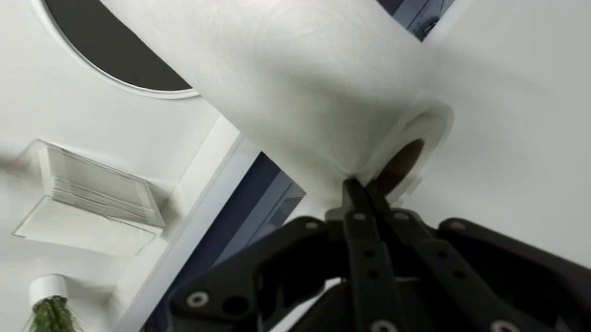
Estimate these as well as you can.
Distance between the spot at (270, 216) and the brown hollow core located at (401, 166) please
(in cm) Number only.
98.1
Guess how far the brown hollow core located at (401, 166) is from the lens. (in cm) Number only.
18.9
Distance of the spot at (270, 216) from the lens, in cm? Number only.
114.4
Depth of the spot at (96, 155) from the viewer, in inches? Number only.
30.8
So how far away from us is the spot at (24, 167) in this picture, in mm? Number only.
705
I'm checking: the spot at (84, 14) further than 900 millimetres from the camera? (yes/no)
no
